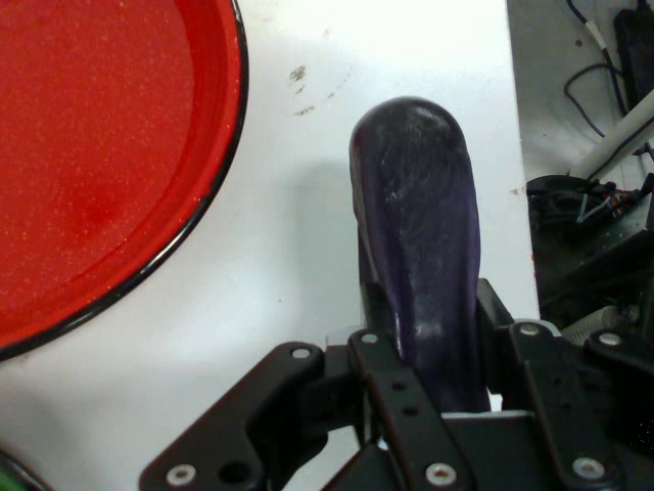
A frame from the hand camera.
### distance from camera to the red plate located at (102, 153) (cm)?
25.3 cm

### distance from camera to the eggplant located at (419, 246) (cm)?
17.7 cm

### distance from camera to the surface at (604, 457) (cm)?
9.6 cm

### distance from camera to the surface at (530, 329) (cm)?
15.1 cm

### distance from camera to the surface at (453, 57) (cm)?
29.3 cm

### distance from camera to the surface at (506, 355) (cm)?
15.2 cm

